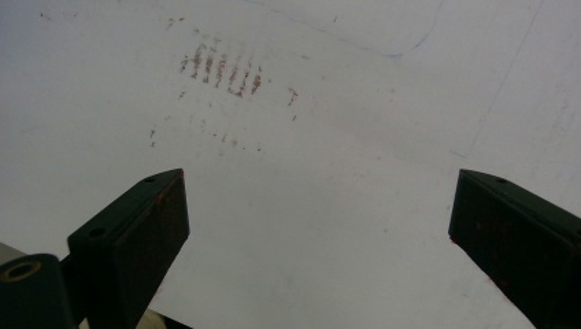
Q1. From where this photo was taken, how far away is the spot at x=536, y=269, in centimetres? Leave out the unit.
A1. 6.6

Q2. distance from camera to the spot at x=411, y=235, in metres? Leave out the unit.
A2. 0.293

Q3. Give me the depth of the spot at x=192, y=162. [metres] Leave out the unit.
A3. 0.301

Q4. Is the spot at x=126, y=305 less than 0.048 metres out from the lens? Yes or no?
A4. no

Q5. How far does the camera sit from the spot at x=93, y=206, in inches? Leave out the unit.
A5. 12.4

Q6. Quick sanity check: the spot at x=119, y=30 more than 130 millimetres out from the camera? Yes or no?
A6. yes

